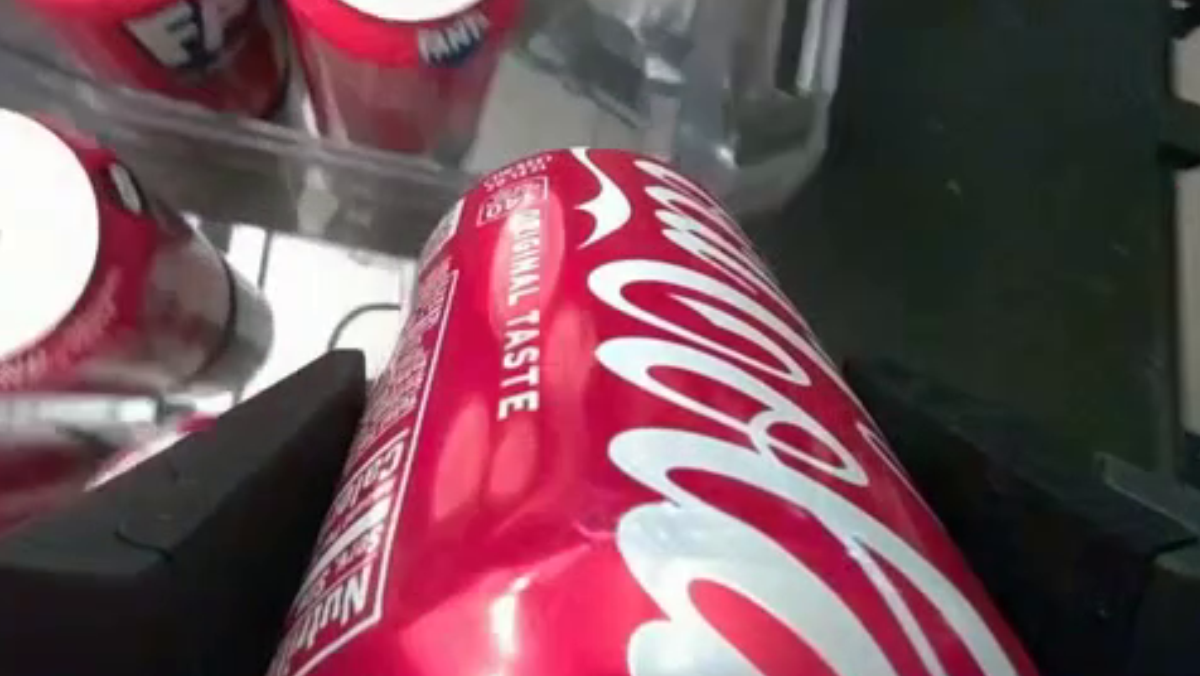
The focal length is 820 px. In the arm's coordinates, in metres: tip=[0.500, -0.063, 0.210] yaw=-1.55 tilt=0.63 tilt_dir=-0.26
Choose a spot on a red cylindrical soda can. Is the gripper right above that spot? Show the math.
Red cylindrical soda can: at (666, 467)
Spot straight below the gripper: (621, 391)
Error right in the image ≈ -0.010 m, ignoring height (the point only appears right of the landing spot because of the viewpoint)
Error up in the image ≈ -0.010 m
Image right, in the arm's axes = (cos(yaw), sin(yaw)) = (cos(-1.55), sin(-1.55)) = (0.021, -1.000)
Image up, in the arm's axes = (-sin(yaw), cos(yaw)) = (1.000, 0.021)
Move = error right * image right + error up * image up = -0.010 * (0.021, -1.000) + (-0.010) * (1.000, 0.021) = (-0.010, 0.010) m
New position = tip + move = (0.500, -0.063) + (-0.010, 0.010) = (0.490, -0.053) m
Length of the move = sqrt((-0.010)^2 + 0.010^2) = 0.014 m
Lined up (within 0.02 m)? 0.014 < 0.02, so yes
